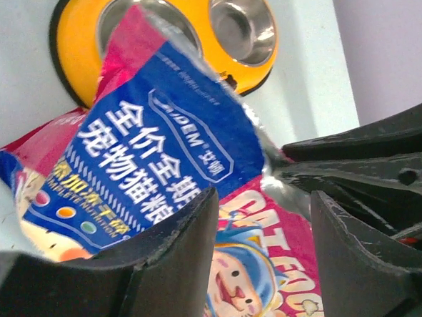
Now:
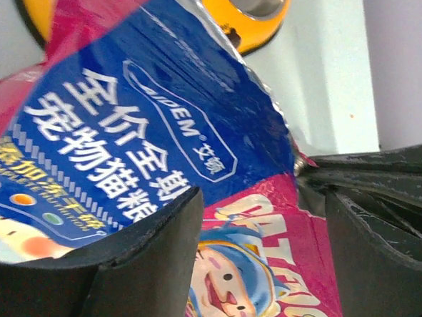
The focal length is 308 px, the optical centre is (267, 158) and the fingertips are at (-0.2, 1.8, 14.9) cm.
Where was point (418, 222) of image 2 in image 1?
[371, 204]
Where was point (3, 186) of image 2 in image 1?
[53, 201]
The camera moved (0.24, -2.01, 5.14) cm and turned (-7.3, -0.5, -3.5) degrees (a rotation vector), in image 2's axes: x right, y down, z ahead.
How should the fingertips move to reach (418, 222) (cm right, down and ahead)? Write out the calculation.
Same point in image 1: (371, 204)
Lens distortion: small
With the camera's turn undone = (371, 204) rotated by (7.3, 0.5, 3.5) degrees = (371, 171)
Shift in y = 171 - 222 = -51 px
Pixels from centre = 171 - 158 = 13 px
Depth = (focal length × move down - pixels from centre × move ahead) / shift = (308 × (-2.01) - 13 × 5.14) / (-51) = (-619.08 - 66.82) / (-51) = -685.9 / (-51) = 13.4 cm
Right of the camera = (x - centre x) × depth / focal length = (418 - 267) × 13.4 / 308 = 6.6 cm
Down from the camera = (y - centre y) × depth / focal length = (222 - 158) × 13.4 / 308 = 2.8 cm
Offset = (right, down, depth) - fingertips = (6.6, 2.8, 13.4) - (-0.2, 1.8, 14.9) = (6.8, 1.0, -1.5) cm
Between the fingers? no
